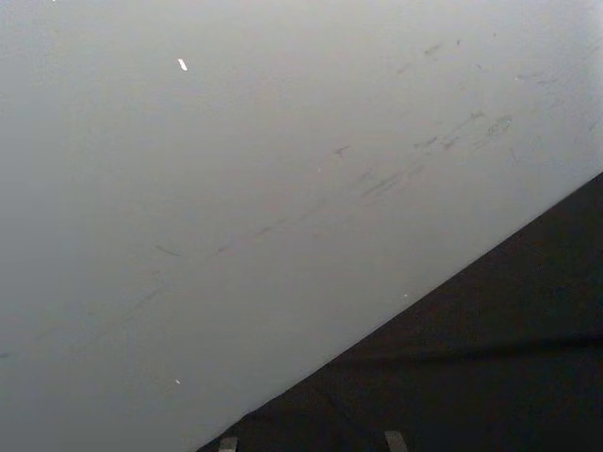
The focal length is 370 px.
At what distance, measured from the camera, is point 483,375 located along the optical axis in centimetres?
27.6

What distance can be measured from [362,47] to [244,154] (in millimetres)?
176

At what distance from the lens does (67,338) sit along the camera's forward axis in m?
0.32

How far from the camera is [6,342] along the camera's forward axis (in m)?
0.31

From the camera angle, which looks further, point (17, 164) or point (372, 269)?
point (372, 269)

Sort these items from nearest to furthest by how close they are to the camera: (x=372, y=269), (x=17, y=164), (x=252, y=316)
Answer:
1. (x=17, y=164)
2. (x=252, y=316)
3. (x=372, y=269)

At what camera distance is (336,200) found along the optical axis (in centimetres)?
40.0

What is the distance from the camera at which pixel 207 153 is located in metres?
0.35

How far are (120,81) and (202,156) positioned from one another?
95 millimetres

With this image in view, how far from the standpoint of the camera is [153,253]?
34.3 centimetres

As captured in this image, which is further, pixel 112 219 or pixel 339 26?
pixel 339 26

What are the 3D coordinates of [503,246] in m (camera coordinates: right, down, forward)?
(0.216, 0.028, 0.398)

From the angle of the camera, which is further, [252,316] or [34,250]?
[252,316]

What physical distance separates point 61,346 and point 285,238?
222 mm

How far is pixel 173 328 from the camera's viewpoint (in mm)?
352

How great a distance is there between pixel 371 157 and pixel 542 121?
266 mm

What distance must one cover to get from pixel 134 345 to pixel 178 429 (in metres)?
0.10

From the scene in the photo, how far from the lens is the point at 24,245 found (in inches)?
12.14

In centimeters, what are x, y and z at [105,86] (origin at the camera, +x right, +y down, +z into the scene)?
(-17.3, -11.7, 32.2)

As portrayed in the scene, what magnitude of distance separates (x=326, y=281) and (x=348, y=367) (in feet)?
0.30

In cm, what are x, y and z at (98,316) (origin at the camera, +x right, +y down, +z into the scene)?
(-18.3, 8.7, 33.0)

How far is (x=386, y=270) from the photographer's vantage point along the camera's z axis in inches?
16.75

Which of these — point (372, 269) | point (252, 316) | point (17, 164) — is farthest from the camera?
point (372, 269)
